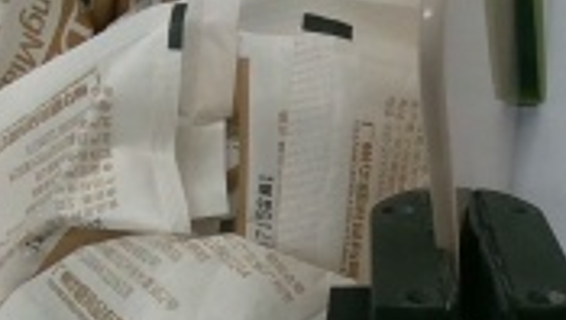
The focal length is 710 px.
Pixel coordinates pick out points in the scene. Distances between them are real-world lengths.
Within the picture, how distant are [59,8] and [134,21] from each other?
4.7 centimetres

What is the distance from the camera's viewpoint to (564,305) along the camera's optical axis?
0.229 feet

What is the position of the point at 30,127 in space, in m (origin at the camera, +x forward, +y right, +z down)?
(0.144, -0.047, -0.006)

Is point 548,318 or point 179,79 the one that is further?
point 179,79

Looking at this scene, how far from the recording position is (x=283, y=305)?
93 millimetres

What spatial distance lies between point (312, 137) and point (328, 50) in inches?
0.60

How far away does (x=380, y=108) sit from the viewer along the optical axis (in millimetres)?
124

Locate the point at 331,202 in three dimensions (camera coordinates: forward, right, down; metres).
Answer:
(0.123, 0.009, 0.007)

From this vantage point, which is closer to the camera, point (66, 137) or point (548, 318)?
point (548, 318)

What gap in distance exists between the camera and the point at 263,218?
0.12 m

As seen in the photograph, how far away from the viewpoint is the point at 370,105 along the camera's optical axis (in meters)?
0.12

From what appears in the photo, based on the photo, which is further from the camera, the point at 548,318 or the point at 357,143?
the point at 357,143

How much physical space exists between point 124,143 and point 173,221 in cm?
1.7

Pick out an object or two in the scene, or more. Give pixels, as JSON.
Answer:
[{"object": "box wall", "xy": [441, 27]}]

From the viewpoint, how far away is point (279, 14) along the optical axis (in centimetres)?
12.3

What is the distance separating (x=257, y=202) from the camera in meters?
0.12

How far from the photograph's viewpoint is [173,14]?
0.13m

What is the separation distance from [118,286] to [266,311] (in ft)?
0.10
